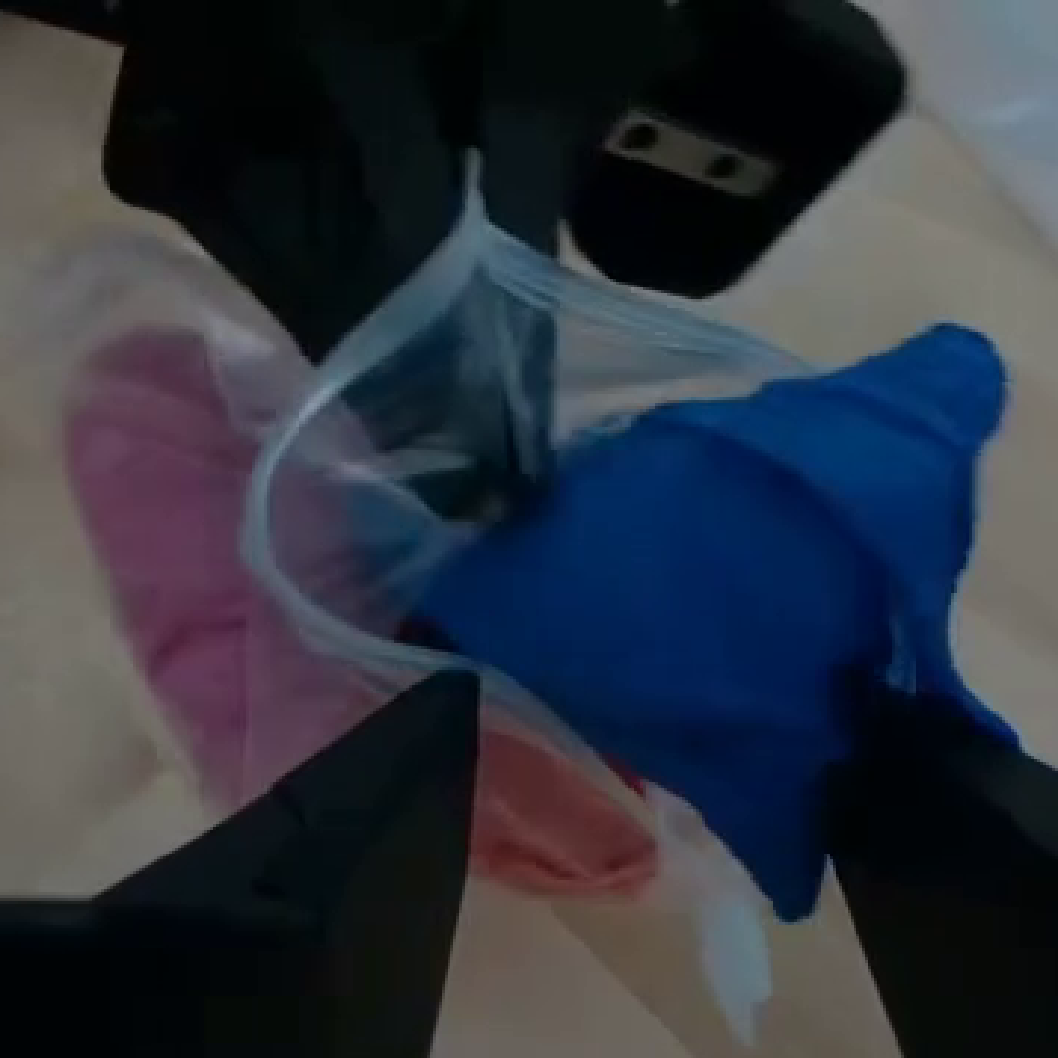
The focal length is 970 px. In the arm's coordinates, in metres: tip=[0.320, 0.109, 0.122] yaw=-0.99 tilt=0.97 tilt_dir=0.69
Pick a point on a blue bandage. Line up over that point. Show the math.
Blue bandage: pixel (730, 606)
Going straight down, the gripper lands at: (641, 702)
Gap right in the picture ~ 0.010 m
Gap up in the picture ~ 0.001 m
Picture right, in the arm's axes = (cos(yaw), sin(yaw)) = (cos(-0.99), sin(-0.99)) = (0.549, -0.836)
Picture up, in the arm's axes = (-sin(yaw), cos(yaw)) = (0.836, 0.549)
Move = gap right * picture right + gap up * picture up = 0.010 * (0.549, -0.836) + 0.001 * (0.836, 0.549) = (0.006, -0.008) m
New position = tip + move = (0.320, 0.109) + (0.006, -0.008) = (0.326, 0.101) m
Length of the move = sqrt(0.006**2 + (-0.008)**2) = 0.010 m
Lined up to begin with (within 0.02 m)? 0.010 < 0.02, so yes
